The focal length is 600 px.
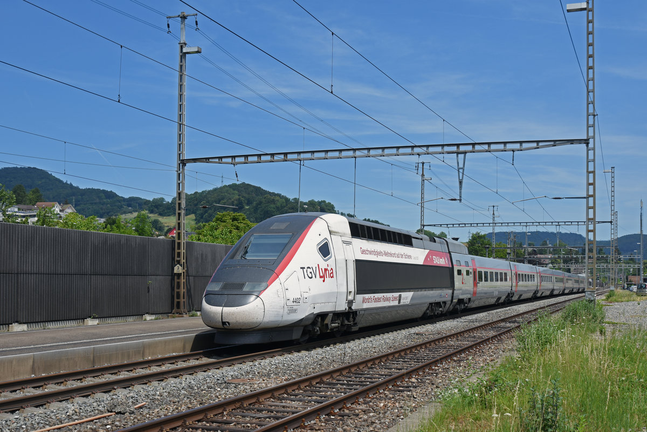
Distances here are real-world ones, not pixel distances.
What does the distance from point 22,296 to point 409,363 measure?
12.3 meters

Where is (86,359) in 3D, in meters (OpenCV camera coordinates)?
(-4.68, 2.84, 11.88)

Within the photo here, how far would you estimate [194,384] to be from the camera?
1045cm

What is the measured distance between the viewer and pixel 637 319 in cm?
2552

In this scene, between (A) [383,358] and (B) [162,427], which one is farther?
(A) [383,358]

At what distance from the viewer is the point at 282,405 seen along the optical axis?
8.88 m

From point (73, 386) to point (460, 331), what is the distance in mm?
13182

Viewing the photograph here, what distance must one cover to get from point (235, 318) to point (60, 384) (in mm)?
4112

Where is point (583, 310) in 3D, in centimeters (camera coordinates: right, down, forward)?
(881, 319, 2038)

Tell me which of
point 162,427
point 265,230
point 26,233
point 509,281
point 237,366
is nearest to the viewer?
point 162,427

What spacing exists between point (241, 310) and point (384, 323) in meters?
7.93

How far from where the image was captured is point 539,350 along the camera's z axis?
39.4 ft

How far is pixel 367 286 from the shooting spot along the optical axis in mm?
17984

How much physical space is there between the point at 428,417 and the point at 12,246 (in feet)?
50.0

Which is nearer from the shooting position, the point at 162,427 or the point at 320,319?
the point at 162,427

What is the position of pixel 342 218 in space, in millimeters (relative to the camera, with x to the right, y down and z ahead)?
(533, 70, 17250)

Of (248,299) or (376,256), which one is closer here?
(248,299)

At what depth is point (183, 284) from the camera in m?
24.5

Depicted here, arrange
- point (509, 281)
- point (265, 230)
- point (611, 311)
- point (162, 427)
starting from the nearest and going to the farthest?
point (162, 427) → point (265, 230) → point (611, 311) → point (509, 281)

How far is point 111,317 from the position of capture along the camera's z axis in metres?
22.1

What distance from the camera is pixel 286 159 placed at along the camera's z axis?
26281 mm

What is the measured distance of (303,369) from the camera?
1235 cm

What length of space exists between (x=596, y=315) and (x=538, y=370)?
40.2ft
